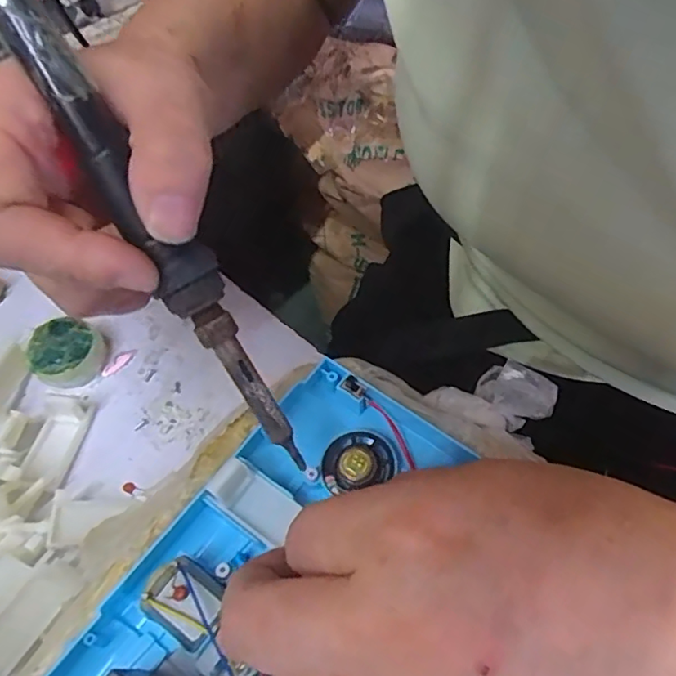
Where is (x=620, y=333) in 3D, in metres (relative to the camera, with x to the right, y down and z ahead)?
(0.121, -0.002, 0.223)

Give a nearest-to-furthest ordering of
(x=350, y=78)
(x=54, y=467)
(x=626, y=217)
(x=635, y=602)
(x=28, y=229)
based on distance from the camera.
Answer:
(x=635, y=602), (x=28, y=229), (x=626, y=217), (x=54, y=467), (x=350, y=78)

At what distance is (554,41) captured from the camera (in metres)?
0.18

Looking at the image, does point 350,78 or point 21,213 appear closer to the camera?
point 21,213

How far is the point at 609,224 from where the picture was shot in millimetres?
191

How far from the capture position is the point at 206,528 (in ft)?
0.70

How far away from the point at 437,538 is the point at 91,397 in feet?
0.69

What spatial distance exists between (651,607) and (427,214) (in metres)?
0.31

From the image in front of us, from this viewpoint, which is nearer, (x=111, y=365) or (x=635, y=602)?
(x=635, y=602)

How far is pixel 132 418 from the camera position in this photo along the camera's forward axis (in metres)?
0.28

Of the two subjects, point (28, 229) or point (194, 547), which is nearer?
point (28, 229)

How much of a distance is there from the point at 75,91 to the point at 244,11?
6.16 inches

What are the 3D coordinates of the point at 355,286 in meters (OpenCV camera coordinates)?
(0.040, -0.097, 1.022)

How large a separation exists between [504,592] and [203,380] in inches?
7.74

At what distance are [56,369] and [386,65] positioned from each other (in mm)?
622

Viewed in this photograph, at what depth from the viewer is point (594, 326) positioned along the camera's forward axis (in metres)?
0.24

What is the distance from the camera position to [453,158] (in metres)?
0.23

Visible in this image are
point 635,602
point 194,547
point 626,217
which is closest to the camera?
point 635,602

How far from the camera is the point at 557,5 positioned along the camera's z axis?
0.17m

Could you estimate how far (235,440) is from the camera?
225 millimetres

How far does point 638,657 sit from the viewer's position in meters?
0.12

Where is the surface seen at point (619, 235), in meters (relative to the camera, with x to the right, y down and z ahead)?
(0.104, -0.038, 0.191)

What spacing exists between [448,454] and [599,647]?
11.0 centimetres
